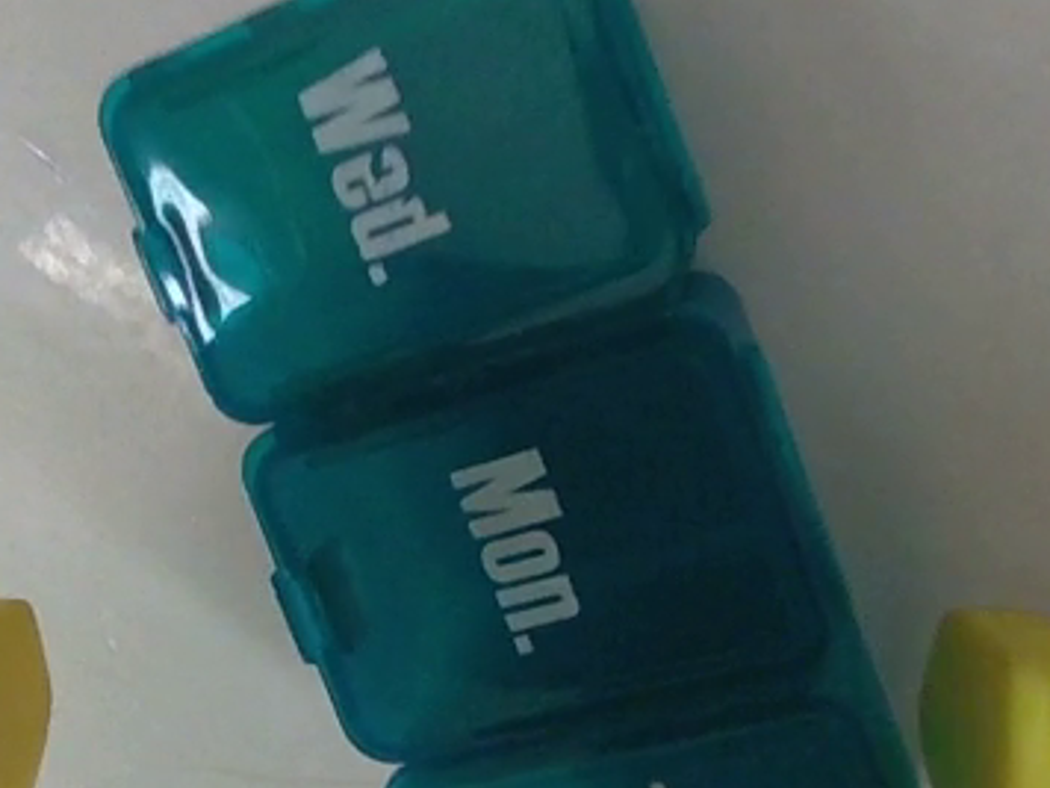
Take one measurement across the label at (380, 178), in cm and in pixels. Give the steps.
True size ≈ 1.4 cm
Endpoints: (338, 70), (408, 249)
Size in pixels = √((408 - 338)² + (249 - 70)²) = 192 px
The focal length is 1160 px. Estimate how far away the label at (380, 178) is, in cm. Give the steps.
Depth = focal length · true size / size in pixels = 1160 · 1.4 / 192 = 8.5 cm
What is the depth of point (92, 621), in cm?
12.1
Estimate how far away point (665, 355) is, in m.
0.083
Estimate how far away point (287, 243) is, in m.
0.086
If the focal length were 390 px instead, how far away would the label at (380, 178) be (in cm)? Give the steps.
Depth = focal length · true size / size in pixels = 390 · 1.4 / 192 = 2.8 cm
